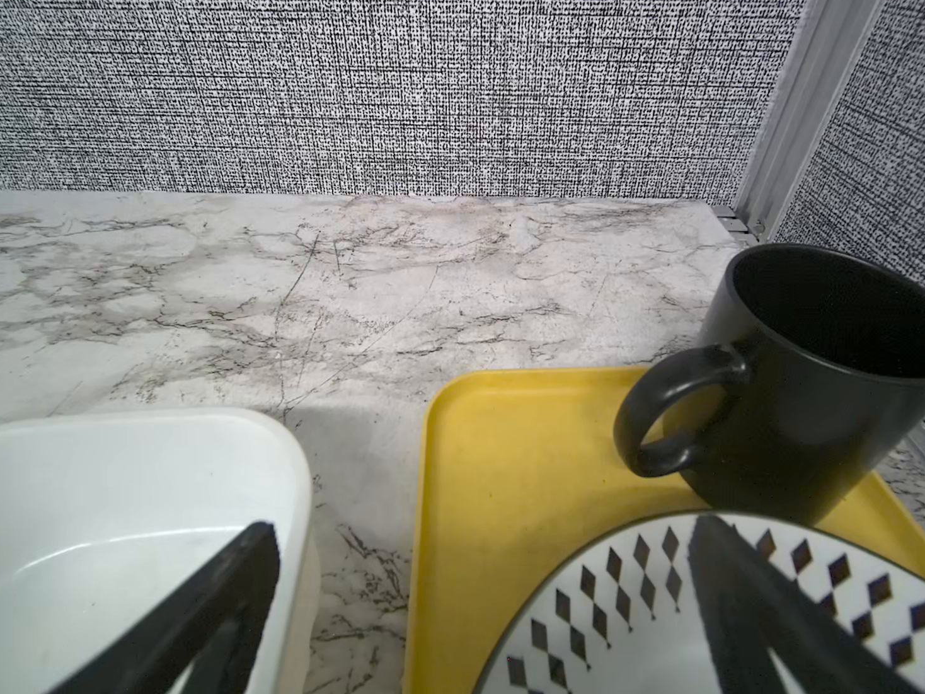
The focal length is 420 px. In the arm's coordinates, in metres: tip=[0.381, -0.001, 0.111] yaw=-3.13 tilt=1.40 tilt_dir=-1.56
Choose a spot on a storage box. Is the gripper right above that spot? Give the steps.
Storage box: at (87, 485)
Going straight down, the gripper lands at: (483, 649)
Error right in the image ≈ -0.173 m
Error up in the image ≈ 0.059 m
Image right, in the arm's axes = (cos(yaw), sin(yaw)) = (cos(-3.13), sin(-3.13)) = (-1.000, -0.012)
Image up, in the arm's axes = (-sin(yaw), cos(yaw)) = (0.012, -1.000)
Move = error right * image right + error up * image up = -0.173 * (-1.000, -0.012) + 0.059 * (0.012, -1.000) = (0.174, -0.057) m
New position = tip + move = (0.381, -0.001) + (0.174, -0.057) = (0.555, -0.058) m
Distance to move = sqrt(0.174^2 + (-0.057)^2) = 0.183 m
Lined up (within 0.02 m)? 0.183 >= 0.02, so no
